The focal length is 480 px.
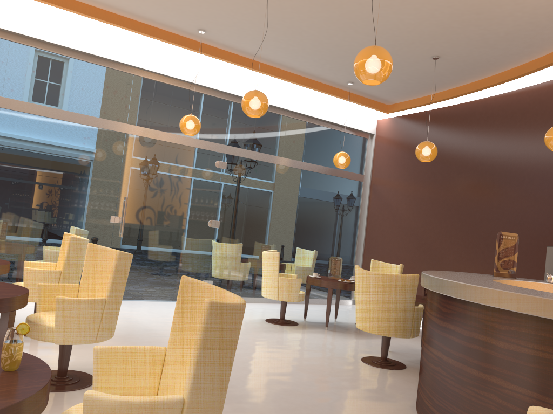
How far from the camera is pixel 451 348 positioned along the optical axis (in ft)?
9.81

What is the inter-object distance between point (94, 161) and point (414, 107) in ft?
18.5

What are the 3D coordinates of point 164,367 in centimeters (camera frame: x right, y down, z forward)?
(-52, 75, 223)

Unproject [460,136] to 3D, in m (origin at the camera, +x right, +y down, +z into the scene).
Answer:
(3.08, -1.19, 8.03)

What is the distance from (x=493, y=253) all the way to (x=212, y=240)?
4382 mm

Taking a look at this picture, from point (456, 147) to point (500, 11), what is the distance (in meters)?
3.05

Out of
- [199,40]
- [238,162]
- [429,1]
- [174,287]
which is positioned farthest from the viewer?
[238,162]

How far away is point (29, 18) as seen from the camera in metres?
6.36

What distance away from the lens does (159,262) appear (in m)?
7.47

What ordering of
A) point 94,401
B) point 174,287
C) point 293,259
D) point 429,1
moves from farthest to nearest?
1. point 293,259
2. point 174,287
3. point 429,1
4. point 94,401

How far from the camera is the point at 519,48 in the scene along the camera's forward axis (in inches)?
245

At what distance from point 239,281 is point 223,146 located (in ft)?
7.58

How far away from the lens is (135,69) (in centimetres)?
721

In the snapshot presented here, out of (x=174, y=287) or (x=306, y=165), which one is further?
(x=306, y=165)

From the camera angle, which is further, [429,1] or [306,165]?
[306,165]

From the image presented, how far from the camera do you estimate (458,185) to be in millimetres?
7940

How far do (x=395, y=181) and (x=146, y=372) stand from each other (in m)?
7.65

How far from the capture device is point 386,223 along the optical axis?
9.25 meters

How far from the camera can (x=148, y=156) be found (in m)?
7.35

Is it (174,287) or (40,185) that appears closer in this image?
(40,185)

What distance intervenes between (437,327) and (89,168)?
214 inches

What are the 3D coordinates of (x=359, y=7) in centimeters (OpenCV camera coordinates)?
(97, -234, 559)

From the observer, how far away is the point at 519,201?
6.87 meters
